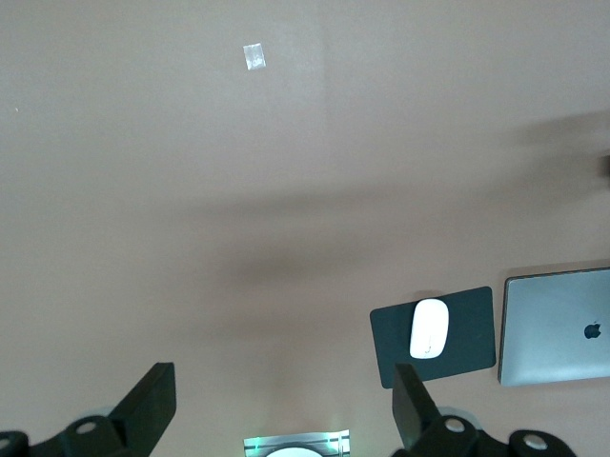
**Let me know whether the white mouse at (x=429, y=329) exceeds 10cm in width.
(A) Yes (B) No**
(B) No

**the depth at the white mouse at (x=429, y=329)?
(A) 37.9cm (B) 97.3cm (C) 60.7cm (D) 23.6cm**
(C) 60.7cm

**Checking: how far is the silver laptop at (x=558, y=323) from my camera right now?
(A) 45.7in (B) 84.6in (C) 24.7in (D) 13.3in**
(C) 24.7in

